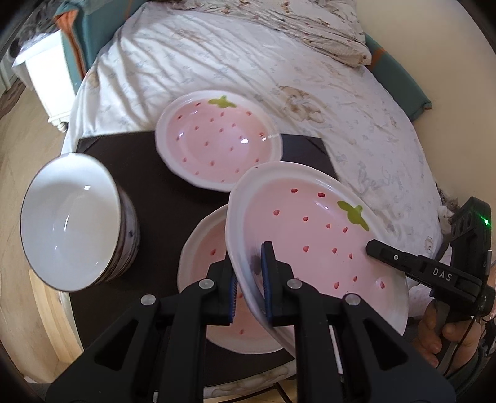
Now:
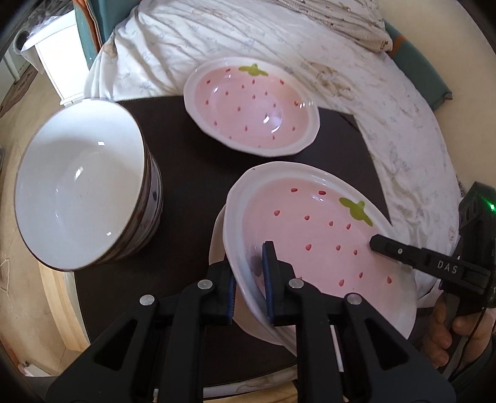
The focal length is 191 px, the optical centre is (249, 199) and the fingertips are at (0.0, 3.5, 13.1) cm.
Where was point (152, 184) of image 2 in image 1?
[127, 226]
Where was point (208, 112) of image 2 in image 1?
[178, 149]
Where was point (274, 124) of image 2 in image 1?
[239, 156]
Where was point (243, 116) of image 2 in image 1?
[210, 151]
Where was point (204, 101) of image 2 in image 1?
[175, 138]
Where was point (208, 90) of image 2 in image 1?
[179, 126]
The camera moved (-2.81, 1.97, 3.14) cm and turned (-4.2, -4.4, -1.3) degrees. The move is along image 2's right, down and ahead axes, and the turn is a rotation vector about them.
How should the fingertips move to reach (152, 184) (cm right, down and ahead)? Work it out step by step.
Match in image 1: (127, 226)
Lens distortion: too large to triangulate
Depth ≈ 11.2 cm
Right of the camera ≈ -6.3 cm
Down from the camera ≈ -0.9 cm
From the fingertips = (right, down, depth) - fingertips = (-6.3, -0.9, 11.2) - (0.0, 3.5, 13.1) = (-6.3, -4.4, -1.9) cm
Between the fingers? no
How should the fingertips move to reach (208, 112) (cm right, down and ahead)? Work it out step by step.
Match in image 1: (178, 149)
Lens distortion: too large to triangulate
Depth ≈ 23.2 cm
Right of the camera ≈ -5.4 cm
Down from the camera ≈ -11.6 cm
From the fingertips = (right, down, depth) - fingertips = (-5.4, -11.6, 23.2) - (0.0, 3.5, 13.1) = (-5.4, -15.1, 10.1) cm
Between the fingers? no
